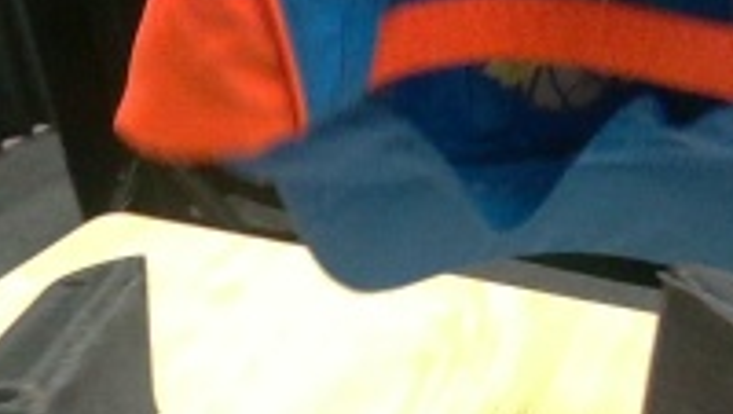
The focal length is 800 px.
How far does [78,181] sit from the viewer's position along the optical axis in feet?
5.215

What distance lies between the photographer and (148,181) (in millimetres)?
1648

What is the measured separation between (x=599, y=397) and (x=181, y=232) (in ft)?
1.224

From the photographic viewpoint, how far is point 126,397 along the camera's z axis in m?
0.086

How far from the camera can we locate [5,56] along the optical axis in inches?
95.17

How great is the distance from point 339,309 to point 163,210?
3.984 ft

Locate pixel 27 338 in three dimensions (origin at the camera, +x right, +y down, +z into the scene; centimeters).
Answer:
(-3.4, 1.3, 7.8)

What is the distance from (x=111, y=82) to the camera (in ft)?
5.013

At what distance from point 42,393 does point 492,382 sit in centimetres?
42.6

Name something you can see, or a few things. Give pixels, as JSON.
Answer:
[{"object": "cap", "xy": [577, 53]}]

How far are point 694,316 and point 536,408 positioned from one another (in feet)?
1.231

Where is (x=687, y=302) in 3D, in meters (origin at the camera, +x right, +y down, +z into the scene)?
(0.037, 0.011, 0.094)

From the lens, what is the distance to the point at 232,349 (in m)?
0.516

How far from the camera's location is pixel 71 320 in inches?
3.23

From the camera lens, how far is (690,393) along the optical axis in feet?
0.306
